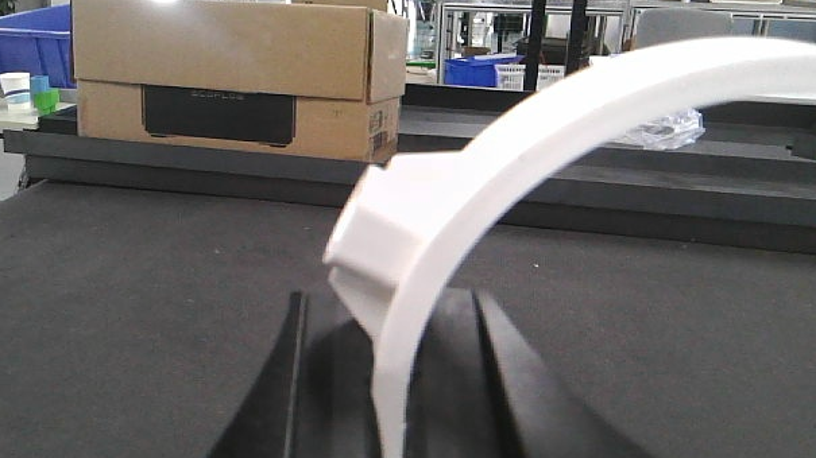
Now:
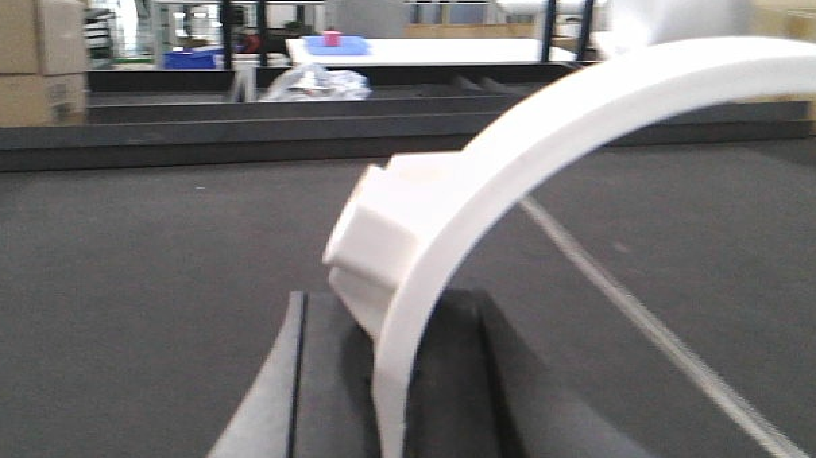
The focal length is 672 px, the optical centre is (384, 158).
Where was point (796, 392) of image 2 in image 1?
out of view
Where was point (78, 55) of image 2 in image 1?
[397, 78]
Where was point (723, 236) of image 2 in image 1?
out of view
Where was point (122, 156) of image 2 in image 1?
hidden
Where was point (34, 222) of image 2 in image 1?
hidden
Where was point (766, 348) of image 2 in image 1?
out of view
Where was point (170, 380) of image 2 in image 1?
out of view
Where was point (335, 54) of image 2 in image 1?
hidden
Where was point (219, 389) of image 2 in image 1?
out of view
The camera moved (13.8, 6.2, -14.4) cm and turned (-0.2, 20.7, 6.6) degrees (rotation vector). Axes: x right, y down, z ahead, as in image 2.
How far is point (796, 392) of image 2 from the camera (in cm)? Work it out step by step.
In image 1: out of view, so can't triangulate
Estimated depth ≈ 61.7 cm
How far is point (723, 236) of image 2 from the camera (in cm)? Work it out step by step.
In image 1: out of view, so can't triangulate
Estimated depth ≈ 93.1 cm
